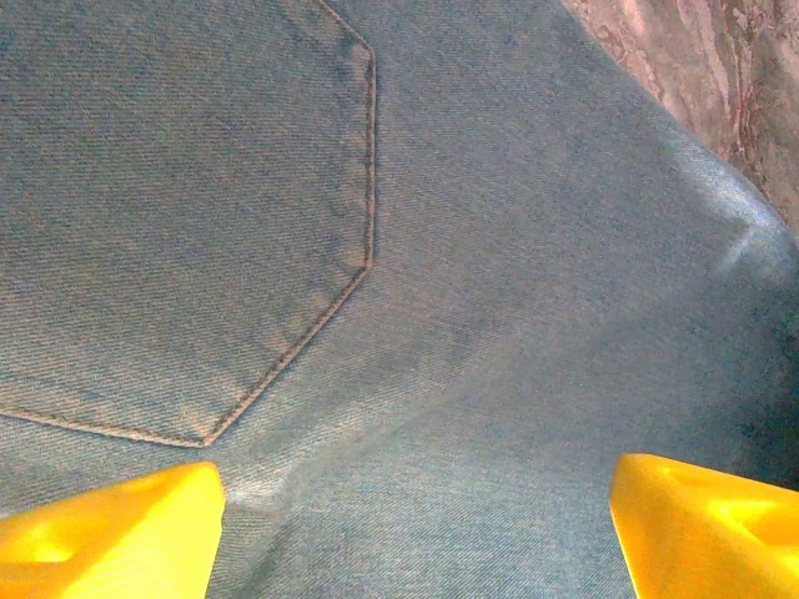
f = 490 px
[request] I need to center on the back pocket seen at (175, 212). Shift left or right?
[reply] left
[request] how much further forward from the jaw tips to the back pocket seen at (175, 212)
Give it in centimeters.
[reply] 8.7
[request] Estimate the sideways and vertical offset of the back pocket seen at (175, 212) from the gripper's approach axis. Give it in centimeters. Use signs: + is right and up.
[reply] (-7.8, 2.9)
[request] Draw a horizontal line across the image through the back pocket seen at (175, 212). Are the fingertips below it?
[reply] yes
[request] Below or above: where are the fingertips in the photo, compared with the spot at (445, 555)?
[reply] above
